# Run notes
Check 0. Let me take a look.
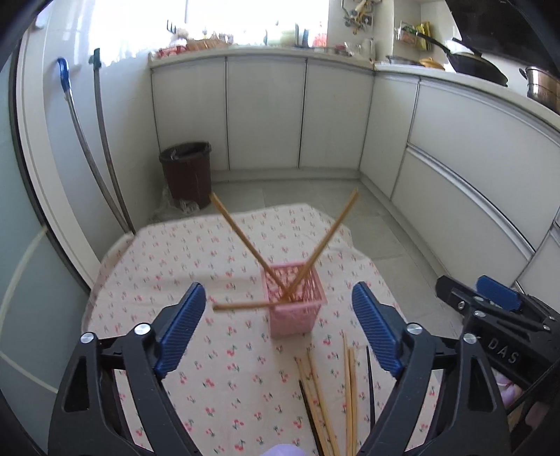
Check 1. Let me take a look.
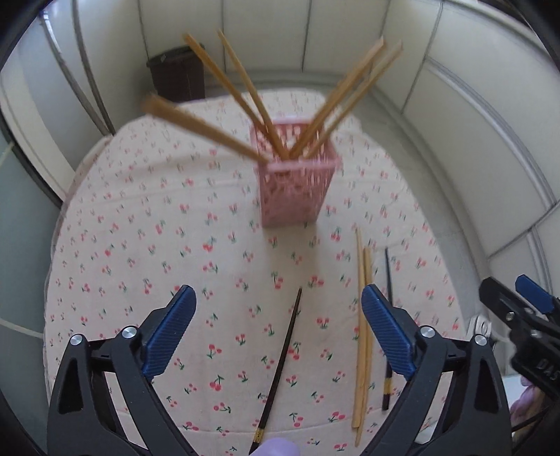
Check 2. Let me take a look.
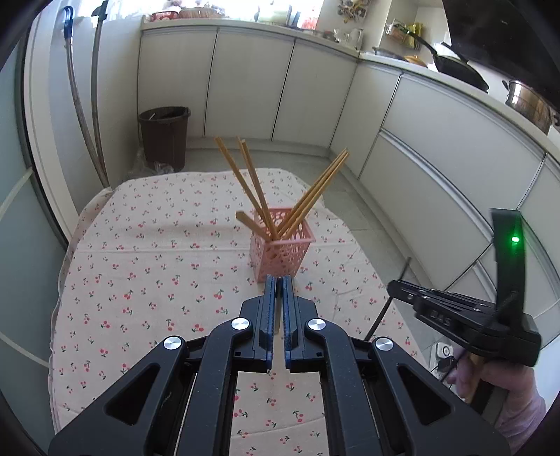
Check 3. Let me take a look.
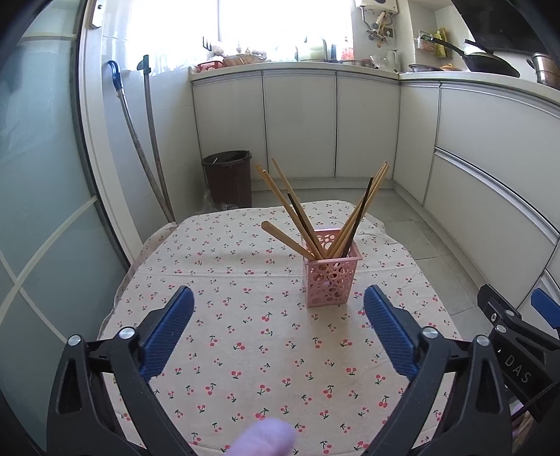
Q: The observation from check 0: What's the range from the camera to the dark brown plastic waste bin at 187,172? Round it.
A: 87cm
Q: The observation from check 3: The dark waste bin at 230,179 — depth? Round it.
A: 100cm
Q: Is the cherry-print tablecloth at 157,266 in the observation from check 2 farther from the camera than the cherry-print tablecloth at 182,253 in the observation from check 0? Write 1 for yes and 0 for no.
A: 0
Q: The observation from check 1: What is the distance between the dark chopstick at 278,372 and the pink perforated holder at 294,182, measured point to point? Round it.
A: 18cm
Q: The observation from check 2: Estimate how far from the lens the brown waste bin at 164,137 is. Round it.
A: 79cm
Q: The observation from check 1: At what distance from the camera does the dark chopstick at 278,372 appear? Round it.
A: 18cm
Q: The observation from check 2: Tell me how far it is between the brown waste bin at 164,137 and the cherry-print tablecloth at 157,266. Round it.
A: 72cm
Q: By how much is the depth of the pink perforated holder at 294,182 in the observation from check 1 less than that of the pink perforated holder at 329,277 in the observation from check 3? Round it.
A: 10cm
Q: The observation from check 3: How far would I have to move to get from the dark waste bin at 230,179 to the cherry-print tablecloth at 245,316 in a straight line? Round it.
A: 80cm
